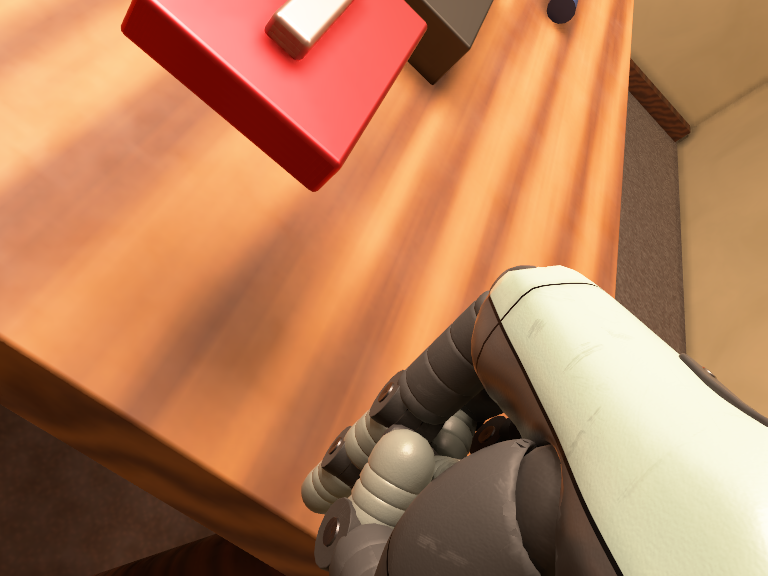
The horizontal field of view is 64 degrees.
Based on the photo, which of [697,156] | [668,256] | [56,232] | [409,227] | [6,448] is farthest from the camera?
[697,156]

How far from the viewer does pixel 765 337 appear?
6.848 ft

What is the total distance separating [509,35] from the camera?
0.498m

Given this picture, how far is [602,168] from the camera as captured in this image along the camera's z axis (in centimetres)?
50.1

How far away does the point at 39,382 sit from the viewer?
19.2 cm

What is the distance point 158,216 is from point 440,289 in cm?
14.1

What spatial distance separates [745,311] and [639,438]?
2.489 metres

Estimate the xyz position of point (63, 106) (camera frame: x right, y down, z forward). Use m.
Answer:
(-0.116, -0.066, 0.224)

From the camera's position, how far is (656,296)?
2.366 metres

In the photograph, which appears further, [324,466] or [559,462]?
[324,466]

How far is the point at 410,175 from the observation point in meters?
0.336

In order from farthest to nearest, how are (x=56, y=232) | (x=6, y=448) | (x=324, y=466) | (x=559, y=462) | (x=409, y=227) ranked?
(x=6, y=448)
(x=409, y=227)
(x=56, y=232)
(x=324, y=466)
(x=559, y=462)

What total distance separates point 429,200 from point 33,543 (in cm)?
80.9

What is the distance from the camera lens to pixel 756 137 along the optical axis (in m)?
2.820

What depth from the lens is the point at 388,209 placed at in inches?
12.29

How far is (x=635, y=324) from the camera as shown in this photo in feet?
0.375

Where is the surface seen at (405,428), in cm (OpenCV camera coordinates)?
(0.5, 3.6, 15.8)

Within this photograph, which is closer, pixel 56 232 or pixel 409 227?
pixel 56 232

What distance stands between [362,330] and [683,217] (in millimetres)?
2968

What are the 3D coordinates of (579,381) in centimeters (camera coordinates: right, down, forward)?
(3.1, 1.5, 9.9)

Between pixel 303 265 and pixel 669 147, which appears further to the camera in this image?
pixel 669 147

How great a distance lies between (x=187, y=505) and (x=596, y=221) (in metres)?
0.345

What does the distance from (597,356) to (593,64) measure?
0.565 m
